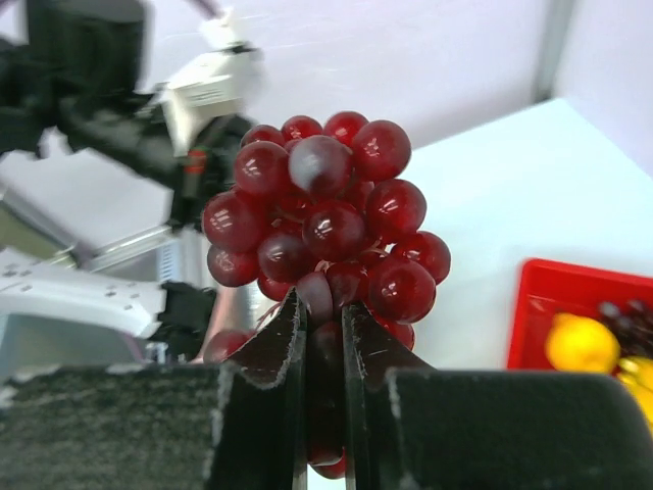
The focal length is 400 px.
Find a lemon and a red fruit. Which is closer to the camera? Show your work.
Lemon: at (582, 346), depth ~ 46.7 cm
Red fruit: at (422, 247), depth ~ 13.7 cm
Compare the depths: 13.7 < 46.7
Closer: red fruit
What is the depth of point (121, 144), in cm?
29.1
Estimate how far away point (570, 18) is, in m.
0.690
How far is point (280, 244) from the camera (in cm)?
13.8
